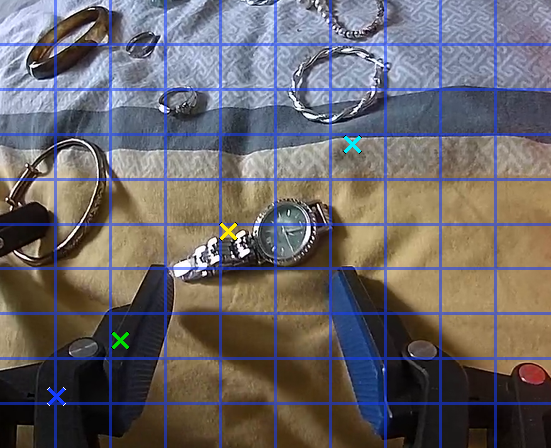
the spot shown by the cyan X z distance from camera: 135 millimeters
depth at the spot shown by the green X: 80 millimeters
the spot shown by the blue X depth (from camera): 60 millimeters
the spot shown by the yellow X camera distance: 137 millimeters
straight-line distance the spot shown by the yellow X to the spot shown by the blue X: 87 millimeters
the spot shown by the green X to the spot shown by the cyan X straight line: 99 millimeters
